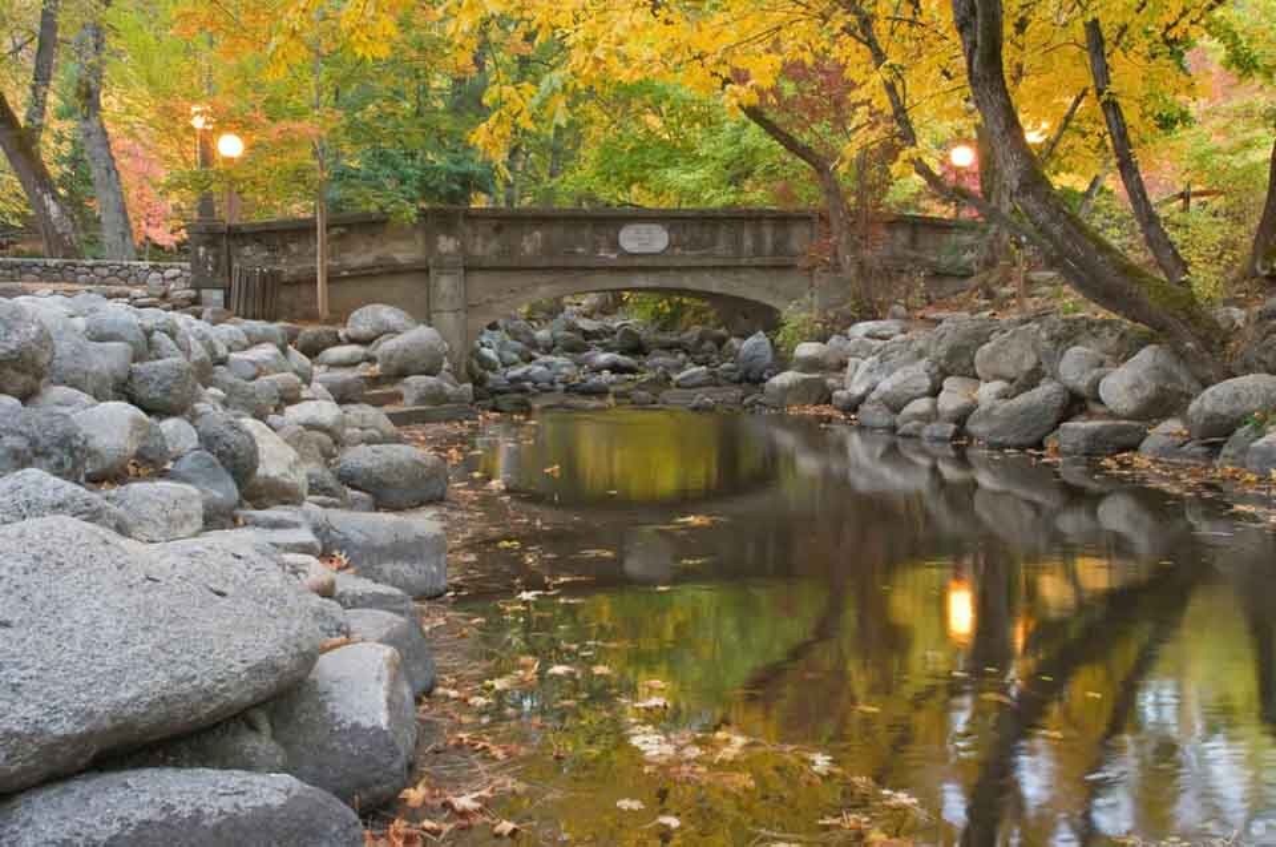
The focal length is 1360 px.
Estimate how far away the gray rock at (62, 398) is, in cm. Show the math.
Endpoints: (35, 395), (96, 404)
True size ≈ 34.7 cm
Size in pixels = √((96 − 35)² + (404 − 395)²) = 62 px
Distance from the camera = focal length × true size / size in pixels = 1360 × 34.7 / 62 = 761.2 cm
